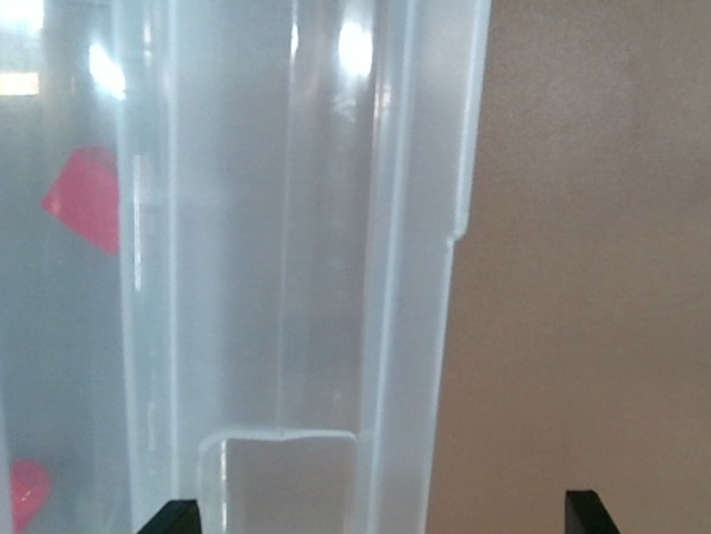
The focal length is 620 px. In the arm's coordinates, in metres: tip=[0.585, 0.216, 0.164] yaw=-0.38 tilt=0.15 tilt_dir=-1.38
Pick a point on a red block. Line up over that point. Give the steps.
Red block: pixel (81, 198)
Spot straight below the gripper: (376, 322)
Error right in the image ~ -0.135 m
Error up in the image ~ 0.068 m
Image right, in the arm's axes = (cos(yaw), sin(yaw)) = (cos(-0.38), sin(-0.38)) = (0.929, -0.371)
Image up, in the arm's axes = (-sin(yaw), cos(yaw)) = (0.371, 0.929)
Move = error right * image right + error up * image up = -0.135 * (0.929, -0.371) + 0.068 * (0.371, 0.929) = (-0.100, 0.113) m
New position = tip + move = (0.585, 0.216) + (-0.100, 0.113) = (0.485, 0.329) m
Distance to move = sqrt((-0.100)**2 + 0.113**2) = 0.151 m
Lined up to begin with (within 0.02 m)? 0.151 >= 0.02, so no
